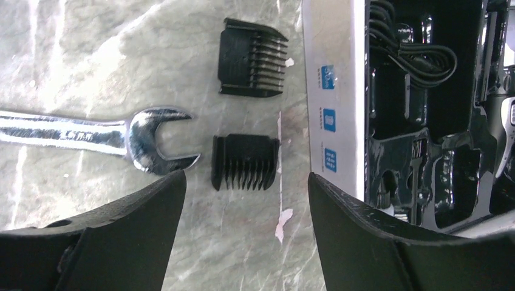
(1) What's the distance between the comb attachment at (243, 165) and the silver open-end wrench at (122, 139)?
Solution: 8.2 cm
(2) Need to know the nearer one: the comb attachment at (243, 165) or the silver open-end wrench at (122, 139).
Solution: the silver open-end wrench
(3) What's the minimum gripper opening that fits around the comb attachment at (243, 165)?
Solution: 4.8 cm
